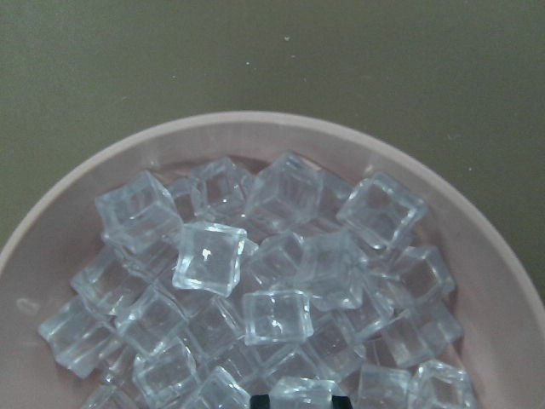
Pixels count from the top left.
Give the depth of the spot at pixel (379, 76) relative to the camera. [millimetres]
Around 214mm.

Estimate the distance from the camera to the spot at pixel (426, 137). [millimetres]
213mm from the camera.

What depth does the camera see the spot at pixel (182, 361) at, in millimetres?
177mm or so.

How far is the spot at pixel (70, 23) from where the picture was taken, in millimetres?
That's 233mm.

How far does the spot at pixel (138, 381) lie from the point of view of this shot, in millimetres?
177mm.

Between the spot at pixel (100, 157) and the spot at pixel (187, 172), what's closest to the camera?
It looks like the spot at pixel (100, 157) is nearer.

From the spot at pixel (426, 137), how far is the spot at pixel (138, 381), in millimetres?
About 187mm.

